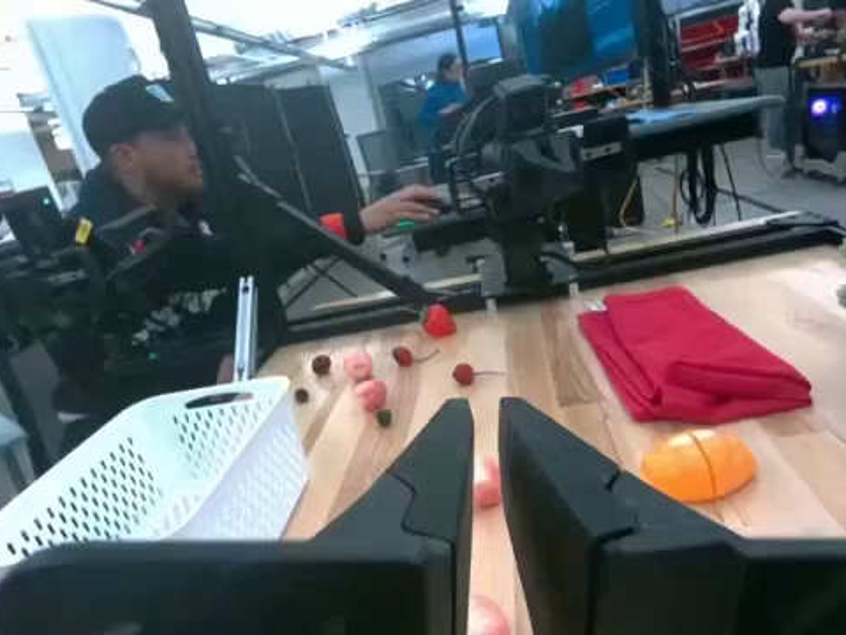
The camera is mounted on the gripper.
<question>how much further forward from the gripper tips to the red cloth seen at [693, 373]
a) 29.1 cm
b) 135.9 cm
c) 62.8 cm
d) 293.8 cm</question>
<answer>a</answer>
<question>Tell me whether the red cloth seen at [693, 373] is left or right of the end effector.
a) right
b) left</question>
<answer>a</answer>
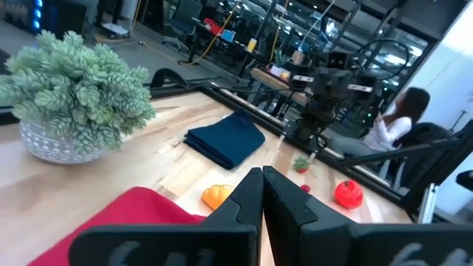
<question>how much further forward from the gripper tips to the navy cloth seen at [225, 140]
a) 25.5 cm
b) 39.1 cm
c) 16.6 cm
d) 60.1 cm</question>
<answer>b</answer>
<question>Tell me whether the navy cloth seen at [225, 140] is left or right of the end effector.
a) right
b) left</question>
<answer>b</answer>
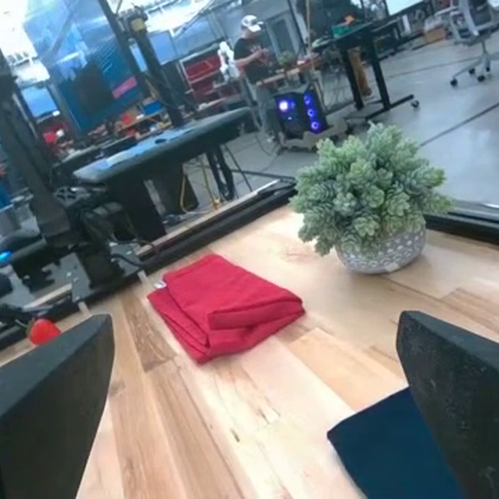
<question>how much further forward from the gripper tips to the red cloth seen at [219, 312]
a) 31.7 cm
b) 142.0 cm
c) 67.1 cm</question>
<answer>a</answer>
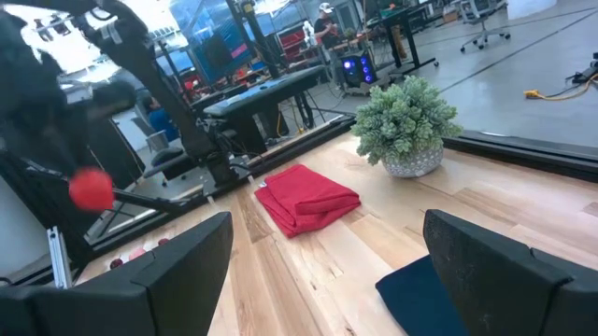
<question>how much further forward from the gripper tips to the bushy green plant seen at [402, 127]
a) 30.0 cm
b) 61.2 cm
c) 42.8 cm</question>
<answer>a</answer>
